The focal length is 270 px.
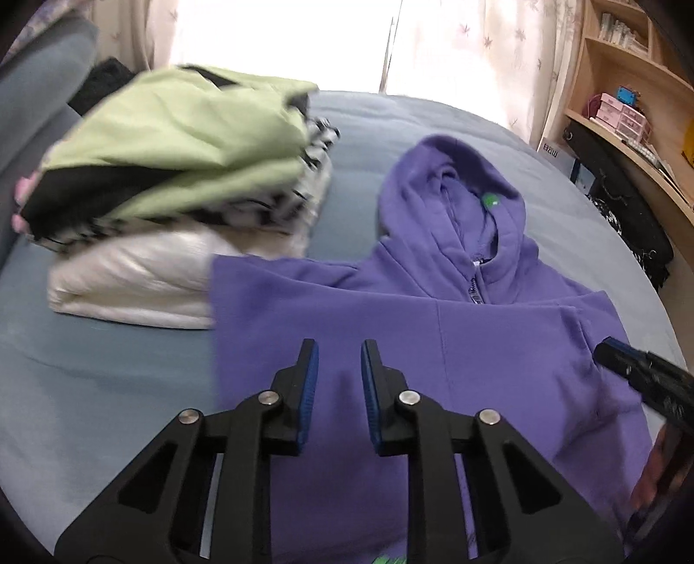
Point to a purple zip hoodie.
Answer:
(456, 347)

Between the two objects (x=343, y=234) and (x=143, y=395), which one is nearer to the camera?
(x=143, y=395)

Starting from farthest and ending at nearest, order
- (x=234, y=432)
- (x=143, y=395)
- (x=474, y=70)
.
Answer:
1. (x=474, y=70)
2. (x=143, y=395)
3. (x=234, y=432)

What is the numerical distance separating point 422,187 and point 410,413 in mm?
336

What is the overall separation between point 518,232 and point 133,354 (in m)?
0.451

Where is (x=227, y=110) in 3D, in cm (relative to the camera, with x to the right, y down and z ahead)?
(-8.1, -12.1, 15.1)

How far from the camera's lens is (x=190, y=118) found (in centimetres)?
14.9

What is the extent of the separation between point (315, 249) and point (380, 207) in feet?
0.319

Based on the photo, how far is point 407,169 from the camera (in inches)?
13.48

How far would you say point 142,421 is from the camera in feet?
0.454

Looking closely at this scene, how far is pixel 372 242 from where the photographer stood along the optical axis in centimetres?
29.3

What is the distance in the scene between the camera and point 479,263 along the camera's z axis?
0.948 ft

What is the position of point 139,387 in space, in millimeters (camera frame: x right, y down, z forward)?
(-160, 84, 156)

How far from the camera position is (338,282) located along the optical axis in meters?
0.234

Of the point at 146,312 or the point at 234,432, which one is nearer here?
the point at 234,432

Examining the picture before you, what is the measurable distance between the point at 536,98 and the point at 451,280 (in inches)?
58.17

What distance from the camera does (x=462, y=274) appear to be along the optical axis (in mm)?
268

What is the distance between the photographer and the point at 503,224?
31.8 cm
